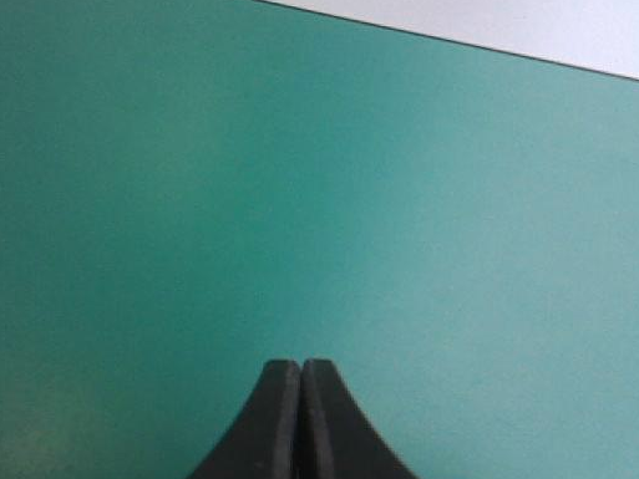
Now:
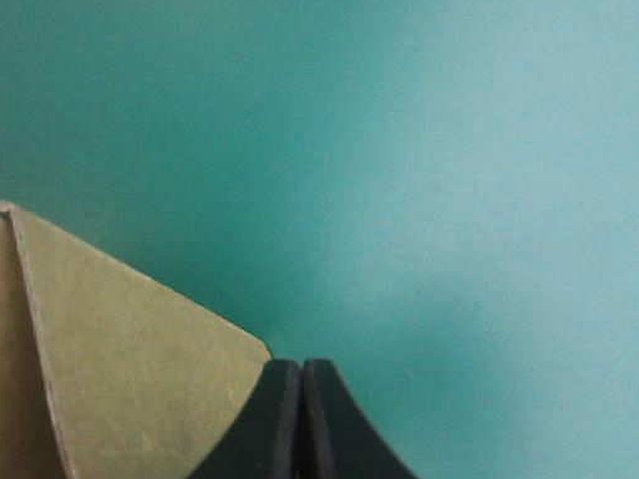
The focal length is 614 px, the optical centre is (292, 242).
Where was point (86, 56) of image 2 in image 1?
[93, 313]
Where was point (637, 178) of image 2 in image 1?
[578, 450]
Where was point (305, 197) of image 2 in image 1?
hidden
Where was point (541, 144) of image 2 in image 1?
[493, 414]
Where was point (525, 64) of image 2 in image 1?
[474, 340]
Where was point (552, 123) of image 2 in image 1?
[501, 395]
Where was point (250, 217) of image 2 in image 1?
hidden
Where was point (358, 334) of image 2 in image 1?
out of view
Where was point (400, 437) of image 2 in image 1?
out of view
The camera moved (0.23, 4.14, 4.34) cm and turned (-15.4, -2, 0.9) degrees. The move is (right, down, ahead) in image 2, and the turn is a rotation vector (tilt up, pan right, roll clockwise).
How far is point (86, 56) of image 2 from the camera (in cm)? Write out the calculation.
Same point in image 1: (93, 313)
Lens distortion: small
With the camera's turn undone = (93, 313) rotated by (15.4, 2, -0.9) degrees = (116, 150)
Shift in y = 150 - 56 = 94 px
Pixels from centre = 150 - 242 = -92 px
Depth = (focal length * move down - pixels from centre * move ahead) / shift = (614 * 4.14 - (-92) * 4.34) / 94 = (2541.96 - (-399.28)) / 94 = 2941.24 / 94 = 31.3 cm
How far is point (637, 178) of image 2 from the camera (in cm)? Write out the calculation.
Same point in image 1: (578, 450)
Lens distortion: small
With the camera's turn undone = (578, 450) rotated by (15.4, 2, -0.9) degrees = (591, 275)
Shift in y = 275 - 178 = 97 px
Pixels from centre = 275 - 242 = 33 px
Depth = (focal length * move down - pixels from centre * move ahead) / shift = (614 * 4.14 - 33 * 4.34) / 97 = (2541.96 - 143.22) / 97 = 2398.74 / 97 = 24.7 cm
